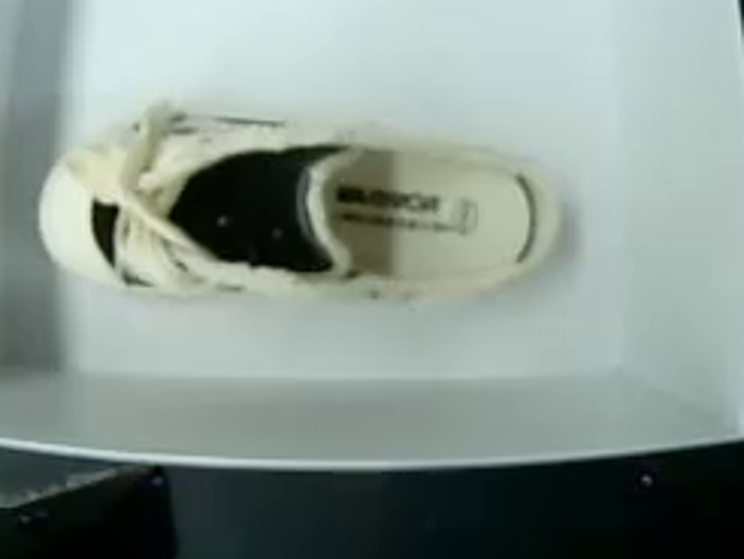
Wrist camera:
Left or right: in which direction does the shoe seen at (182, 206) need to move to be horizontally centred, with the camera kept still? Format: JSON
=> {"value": "right"}
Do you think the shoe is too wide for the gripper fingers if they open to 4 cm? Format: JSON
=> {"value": true}
